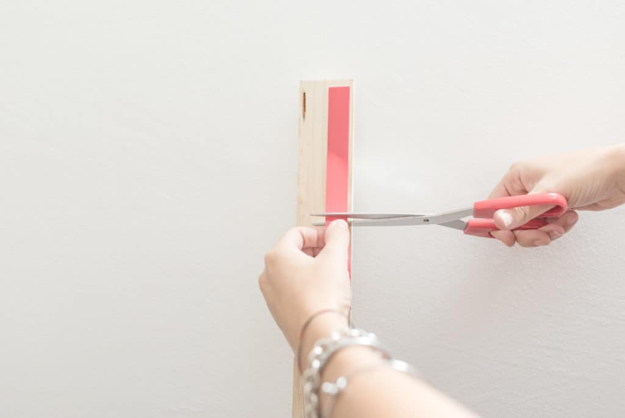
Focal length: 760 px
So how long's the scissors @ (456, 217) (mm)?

Approximately 210 mm.

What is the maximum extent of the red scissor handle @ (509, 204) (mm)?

Probably 82 mm.

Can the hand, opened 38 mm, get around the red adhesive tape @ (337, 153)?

Yes

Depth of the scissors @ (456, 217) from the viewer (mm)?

Around 630 mm.

